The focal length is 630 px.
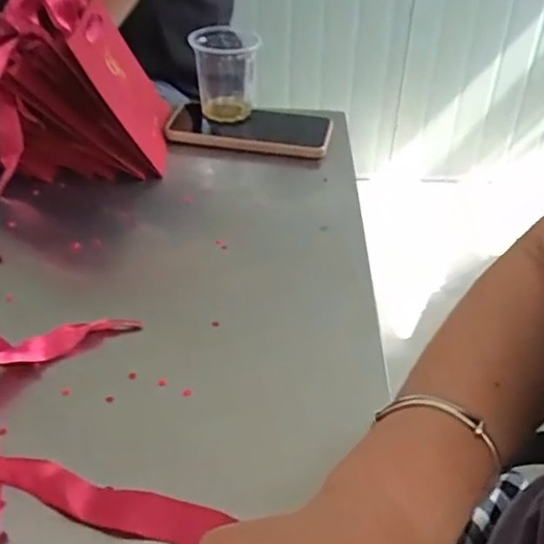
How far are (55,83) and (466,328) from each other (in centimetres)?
40.1

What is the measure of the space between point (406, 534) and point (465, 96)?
2.07 m

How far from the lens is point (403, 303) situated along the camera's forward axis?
7.265ft

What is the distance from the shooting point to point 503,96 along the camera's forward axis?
2057 mm

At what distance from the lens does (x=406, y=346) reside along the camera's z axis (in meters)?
1.51

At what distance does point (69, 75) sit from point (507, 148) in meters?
1.91

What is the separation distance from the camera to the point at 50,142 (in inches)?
21.71

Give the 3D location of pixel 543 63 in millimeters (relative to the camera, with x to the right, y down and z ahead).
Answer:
(877, -675, 2004)

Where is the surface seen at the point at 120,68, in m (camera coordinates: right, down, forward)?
(-0.140, -0.189, 0.584)

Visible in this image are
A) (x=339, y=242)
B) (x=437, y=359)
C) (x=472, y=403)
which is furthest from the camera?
(x=339, y=242)

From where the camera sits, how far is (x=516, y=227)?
2243 mm

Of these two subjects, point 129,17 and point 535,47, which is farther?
point 535,47

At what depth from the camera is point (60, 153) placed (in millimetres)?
558

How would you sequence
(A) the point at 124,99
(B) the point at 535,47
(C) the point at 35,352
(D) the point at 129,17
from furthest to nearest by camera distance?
(B) the point at 535,47 > (D) the point at 129,17 > (A) the point at 124,99 > (C) the point at 35,352

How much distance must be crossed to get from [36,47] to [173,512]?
414 millimetres

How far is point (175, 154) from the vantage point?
2.020 ft

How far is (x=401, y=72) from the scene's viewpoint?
6.781 ft

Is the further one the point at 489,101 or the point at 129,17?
the point at 489,101

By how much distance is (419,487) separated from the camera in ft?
0.79

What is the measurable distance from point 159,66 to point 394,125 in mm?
1312

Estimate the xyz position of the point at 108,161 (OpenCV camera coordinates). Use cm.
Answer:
(-14.5, -9.8, 56.0)

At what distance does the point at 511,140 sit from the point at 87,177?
187.3 cm

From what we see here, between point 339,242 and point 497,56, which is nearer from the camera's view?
point 339,242
